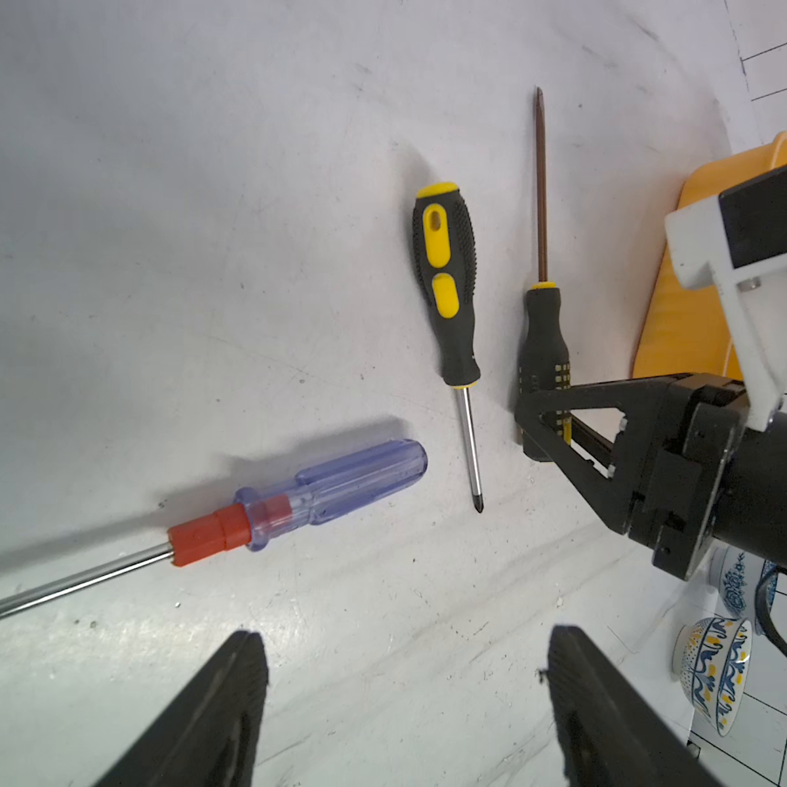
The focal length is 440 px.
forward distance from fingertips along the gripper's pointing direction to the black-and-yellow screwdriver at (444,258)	122 mm
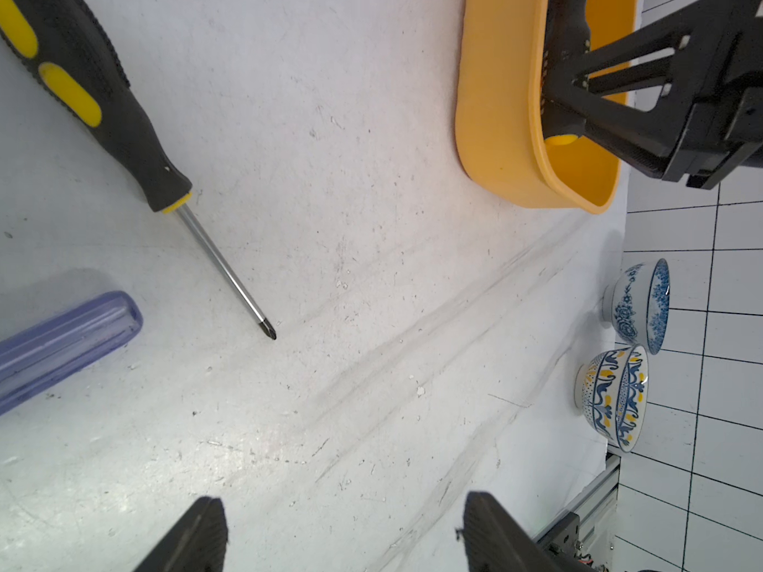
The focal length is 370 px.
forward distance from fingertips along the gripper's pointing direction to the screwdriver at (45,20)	65 mm
